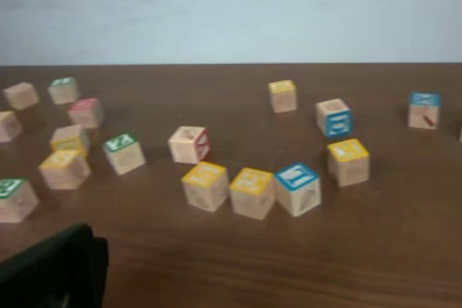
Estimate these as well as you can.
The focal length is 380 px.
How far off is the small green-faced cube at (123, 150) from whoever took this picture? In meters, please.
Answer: 0.411 meters.
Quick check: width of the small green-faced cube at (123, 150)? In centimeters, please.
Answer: 3.6 centimeters.
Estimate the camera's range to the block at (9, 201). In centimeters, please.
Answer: 35.5 centimeters.
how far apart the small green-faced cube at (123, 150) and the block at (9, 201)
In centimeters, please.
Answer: 11.1 centimeters.
